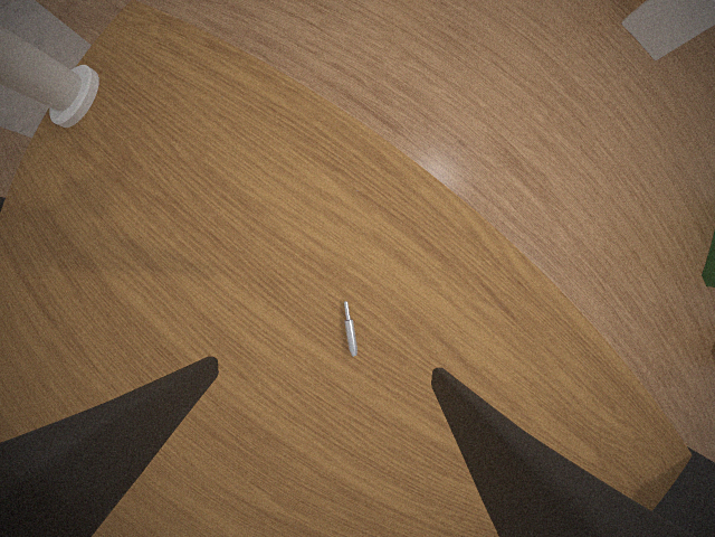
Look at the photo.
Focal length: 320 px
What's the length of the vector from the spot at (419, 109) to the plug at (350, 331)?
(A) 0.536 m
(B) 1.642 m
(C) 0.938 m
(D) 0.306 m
C
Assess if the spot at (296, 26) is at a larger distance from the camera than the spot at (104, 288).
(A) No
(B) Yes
B
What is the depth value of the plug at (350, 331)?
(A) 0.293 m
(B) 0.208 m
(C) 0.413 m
A
